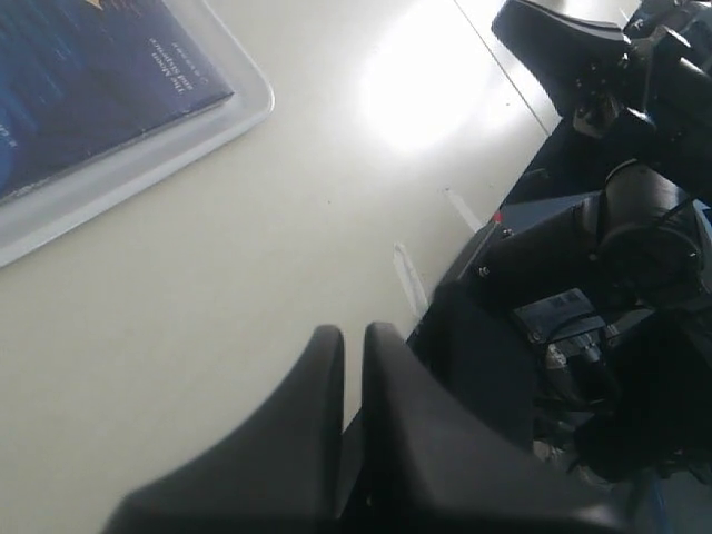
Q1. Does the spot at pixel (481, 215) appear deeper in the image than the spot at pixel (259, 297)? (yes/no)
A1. yes

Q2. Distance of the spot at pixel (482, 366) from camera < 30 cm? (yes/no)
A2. no

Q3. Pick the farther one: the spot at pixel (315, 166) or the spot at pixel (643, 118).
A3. spot at pixel (315, 166)

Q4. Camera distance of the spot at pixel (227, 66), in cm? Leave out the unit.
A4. 39.5

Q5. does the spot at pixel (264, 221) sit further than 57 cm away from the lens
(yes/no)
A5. no

